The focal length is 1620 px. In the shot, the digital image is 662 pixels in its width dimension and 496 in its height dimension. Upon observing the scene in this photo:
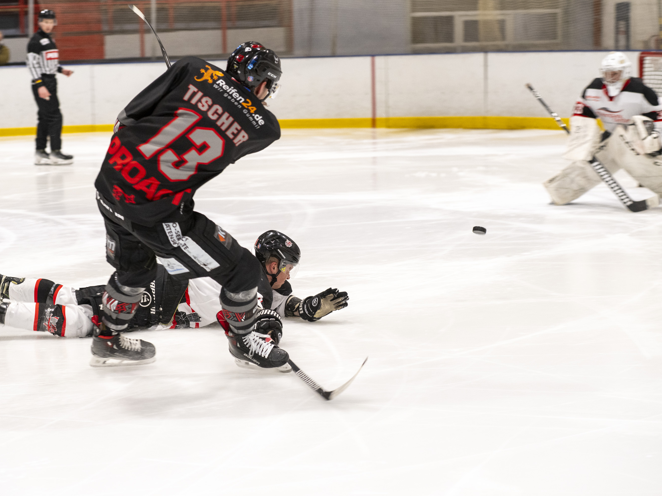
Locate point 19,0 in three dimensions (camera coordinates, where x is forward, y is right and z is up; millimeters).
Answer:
(30980, -5962, 4751)

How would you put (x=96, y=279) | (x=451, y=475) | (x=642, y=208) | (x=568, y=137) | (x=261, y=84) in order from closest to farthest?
1. (x=451, y=475)
2. (x=261, y=84)
3. (x=96, y=279)
4. (x=642, y=208)
5. (x=568, y=137)

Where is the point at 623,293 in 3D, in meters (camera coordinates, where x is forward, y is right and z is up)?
(7.12, 1.29, -0.20)

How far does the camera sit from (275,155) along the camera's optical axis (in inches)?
706

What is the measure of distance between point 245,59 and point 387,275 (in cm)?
339

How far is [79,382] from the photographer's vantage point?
5138mm

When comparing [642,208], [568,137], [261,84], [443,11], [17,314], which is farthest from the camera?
[443,11]

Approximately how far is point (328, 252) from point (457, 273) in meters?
1.17

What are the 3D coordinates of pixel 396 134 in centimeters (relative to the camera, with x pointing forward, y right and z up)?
(2203, 89, 154)

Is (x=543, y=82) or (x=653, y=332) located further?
(x=543, y=82)

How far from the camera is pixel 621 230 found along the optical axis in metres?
9.82

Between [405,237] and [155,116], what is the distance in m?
5.13

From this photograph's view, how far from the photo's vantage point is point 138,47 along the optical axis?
24709mm

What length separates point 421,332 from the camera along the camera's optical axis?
6.15 metres

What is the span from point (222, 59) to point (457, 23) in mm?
3777

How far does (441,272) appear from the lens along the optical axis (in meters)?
7.94

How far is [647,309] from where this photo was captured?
6.64 meters

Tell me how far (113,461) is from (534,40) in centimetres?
1912

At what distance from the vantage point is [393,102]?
2378 cm

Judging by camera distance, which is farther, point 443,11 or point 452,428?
point 443,11

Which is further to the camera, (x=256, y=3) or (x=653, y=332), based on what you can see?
(x=256, y=3)

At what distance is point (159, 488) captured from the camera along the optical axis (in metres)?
3.71

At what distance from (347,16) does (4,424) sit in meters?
20.5
